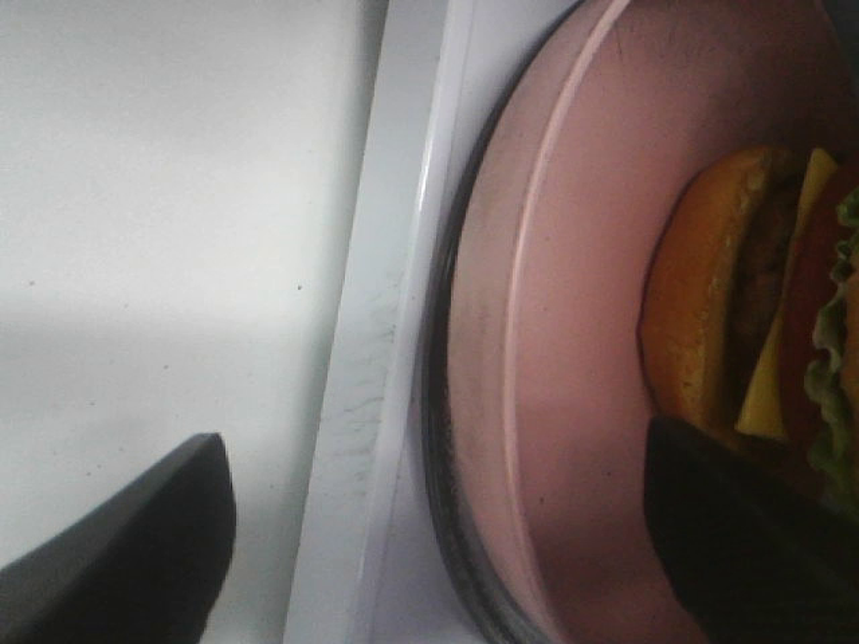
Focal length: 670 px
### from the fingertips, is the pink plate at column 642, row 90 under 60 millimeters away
No.

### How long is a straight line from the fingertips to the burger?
About 108 millimeters.

